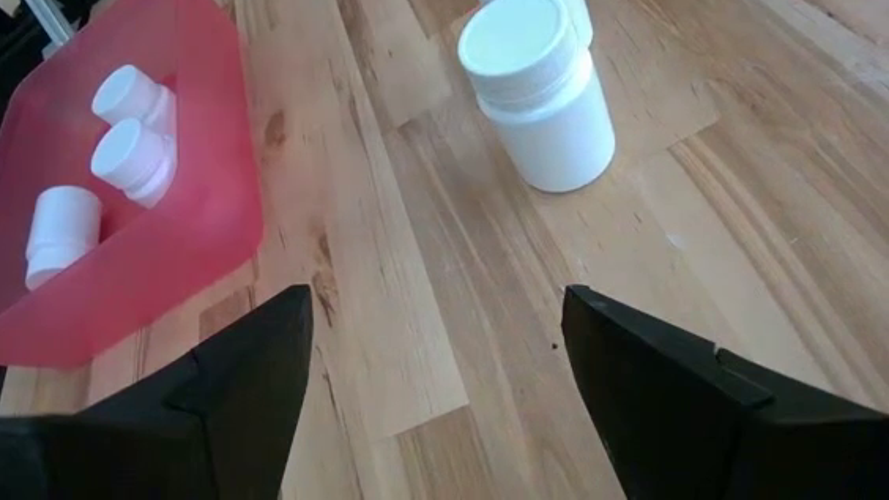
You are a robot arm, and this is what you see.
What's the biggest dimension of the small white bottle at pixel column 522, row 52, in inches? Round it. Don't use digits. Answer: Three inches.
3 inches wide hole, the small white bottle at pixel column 522, row 52 pass or not Answer: Yes.
